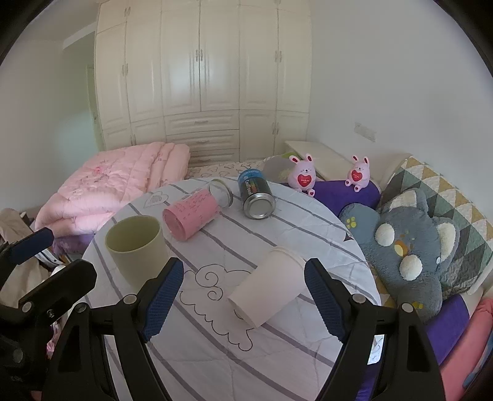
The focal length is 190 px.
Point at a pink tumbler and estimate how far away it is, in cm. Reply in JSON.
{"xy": [192, 212], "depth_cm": 32.3}
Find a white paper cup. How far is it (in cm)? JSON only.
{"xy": [276, 282], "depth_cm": 20.9}
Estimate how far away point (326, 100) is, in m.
1.497
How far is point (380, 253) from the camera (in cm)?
60.1
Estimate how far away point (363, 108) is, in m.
1.053
